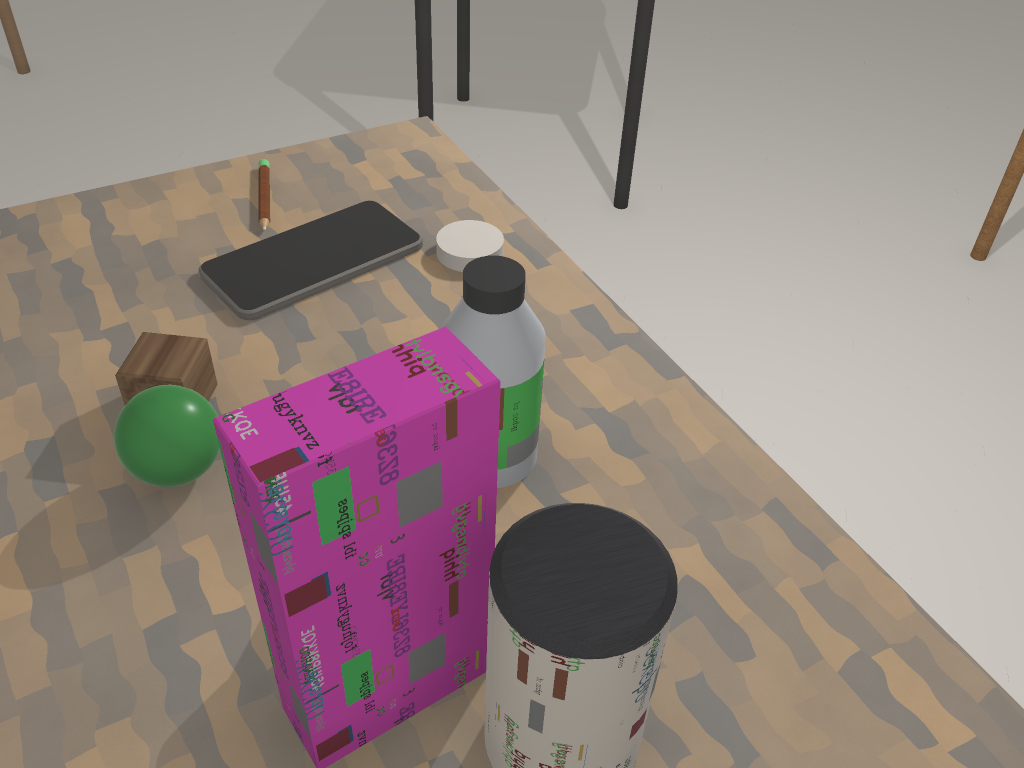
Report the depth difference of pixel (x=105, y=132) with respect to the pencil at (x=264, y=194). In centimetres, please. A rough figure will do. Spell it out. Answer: One hundred twenty-nine centimetres
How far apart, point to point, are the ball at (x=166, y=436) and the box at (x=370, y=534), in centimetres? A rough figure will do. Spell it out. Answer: Twenty centimetres
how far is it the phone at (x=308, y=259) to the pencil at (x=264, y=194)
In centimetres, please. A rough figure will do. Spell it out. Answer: Nine centimetres
